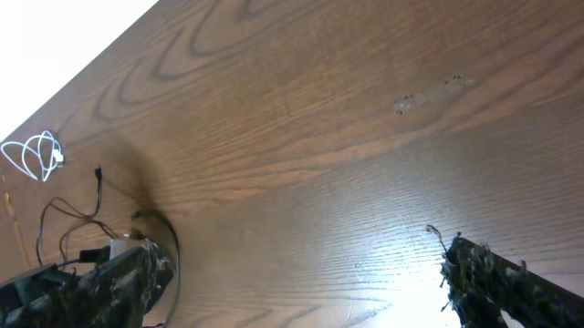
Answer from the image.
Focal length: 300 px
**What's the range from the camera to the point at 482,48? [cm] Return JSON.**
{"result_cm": 29.1}

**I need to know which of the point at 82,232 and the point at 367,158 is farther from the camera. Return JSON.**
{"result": "point at 82,232"}

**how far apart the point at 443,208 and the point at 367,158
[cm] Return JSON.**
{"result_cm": 10.0}

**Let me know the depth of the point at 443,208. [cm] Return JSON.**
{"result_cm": 32.6}

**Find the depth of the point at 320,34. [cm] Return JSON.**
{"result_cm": 36.4}

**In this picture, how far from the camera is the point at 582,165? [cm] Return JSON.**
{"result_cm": 26.8}

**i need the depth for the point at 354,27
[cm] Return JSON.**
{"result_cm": 34.5}

